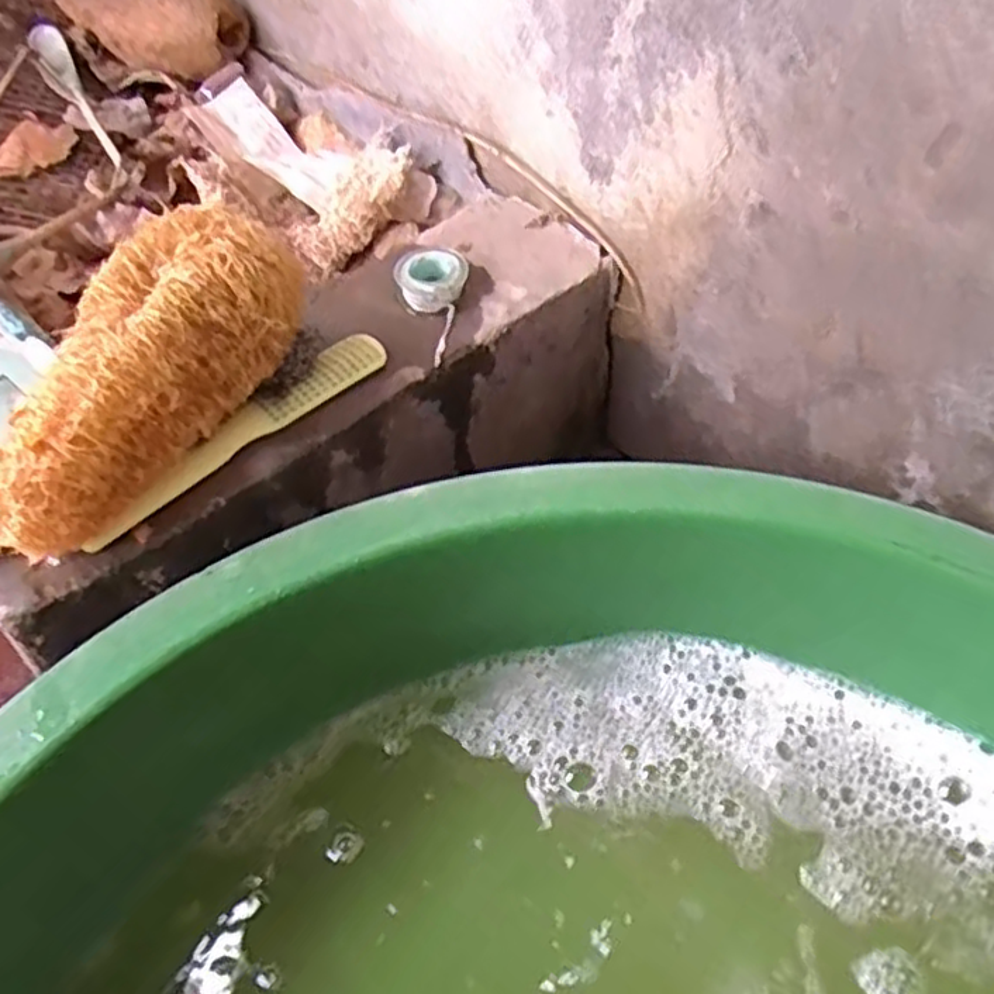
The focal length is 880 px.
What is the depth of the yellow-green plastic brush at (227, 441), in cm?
50.9
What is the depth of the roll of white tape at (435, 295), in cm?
58.7
